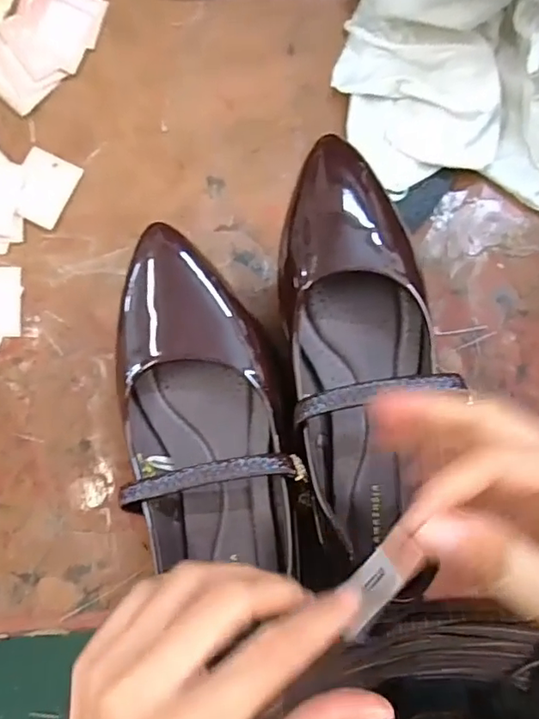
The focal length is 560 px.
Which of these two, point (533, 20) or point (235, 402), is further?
point (533, 20)

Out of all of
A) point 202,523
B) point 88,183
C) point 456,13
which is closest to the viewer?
point 202,523

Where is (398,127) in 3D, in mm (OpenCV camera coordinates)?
(95, -165, 414)

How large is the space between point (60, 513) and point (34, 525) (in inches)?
0.74

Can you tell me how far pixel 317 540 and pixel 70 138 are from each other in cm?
33.5

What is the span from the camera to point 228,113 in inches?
17.01

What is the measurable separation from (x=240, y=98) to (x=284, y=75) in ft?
0.122

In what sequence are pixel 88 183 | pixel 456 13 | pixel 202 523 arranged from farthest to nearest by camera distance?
pixel 88 183 > pixel 456 13 > pixel 202 523

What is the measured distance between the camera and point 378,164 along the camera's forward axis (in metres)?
0.415

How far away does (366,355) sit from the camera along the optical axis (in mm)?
328

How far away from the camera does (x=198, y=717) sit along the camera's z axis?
0.164 metres

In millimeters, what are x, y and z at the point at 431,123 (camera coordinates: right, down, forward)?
(118, -167, 411)

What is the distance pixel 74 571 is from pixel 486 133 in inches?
16.70

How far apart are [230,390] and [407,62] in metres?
0.276

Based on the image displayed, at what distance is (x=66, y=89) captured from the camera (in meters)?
0.434

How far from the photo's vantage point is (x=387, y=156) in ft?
1.359

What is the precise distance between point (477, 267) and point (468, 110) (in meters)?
0.108

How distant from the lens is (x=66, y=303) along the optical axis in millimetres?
416

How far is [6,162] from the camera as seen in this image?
16.61 inches

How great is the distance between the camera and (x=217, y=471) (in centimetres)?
29.2

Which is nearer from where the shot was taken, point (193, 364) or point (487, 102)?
point (193, 364)

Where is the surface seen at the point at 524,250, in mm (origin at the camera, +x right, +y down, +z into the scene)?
(193, -80, 416)
